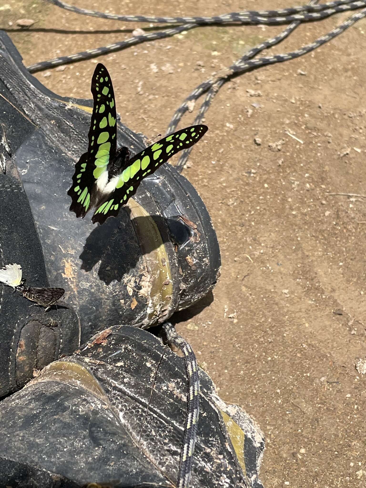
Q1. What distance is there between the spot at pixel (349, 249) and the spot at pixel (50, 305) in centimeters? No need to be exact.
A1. 17 cm

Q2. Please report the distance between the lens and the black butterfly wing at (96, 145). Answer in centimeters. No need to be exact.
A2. 27 cm

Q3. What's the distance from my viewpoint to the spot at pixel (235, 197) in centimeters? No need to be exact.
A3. 38 cm

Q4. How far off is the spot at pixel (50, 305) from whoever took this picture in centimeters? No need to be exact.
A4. 26 cm

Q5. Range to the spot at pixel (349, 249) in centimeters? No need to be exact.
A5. 36 cm

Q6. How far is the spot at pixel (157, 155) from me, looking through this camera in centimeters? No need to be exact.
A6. 26 cm

